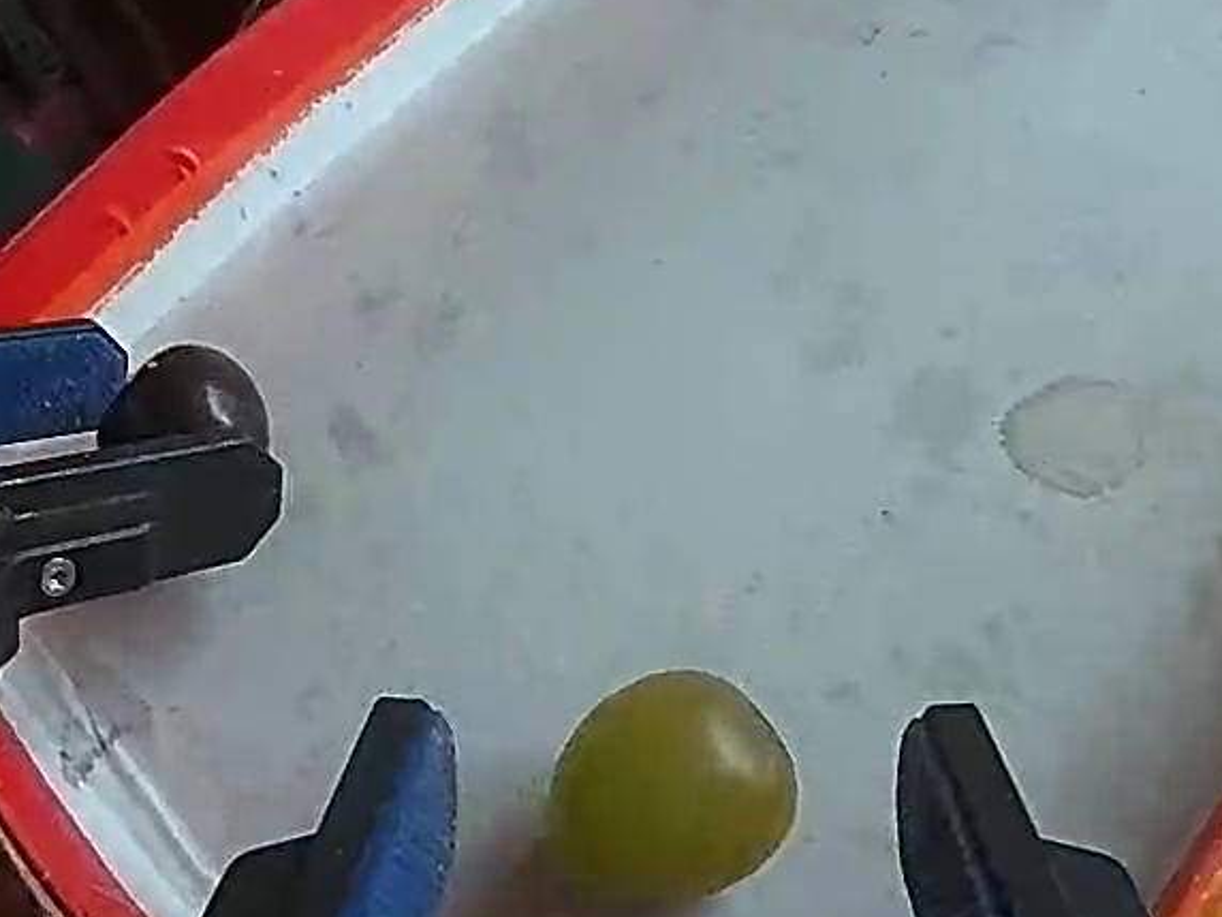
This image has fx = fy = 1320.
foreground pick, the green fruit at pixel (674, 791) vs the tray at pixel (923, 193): The green fruit.
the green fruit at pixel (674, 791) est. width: 2.7 cm.
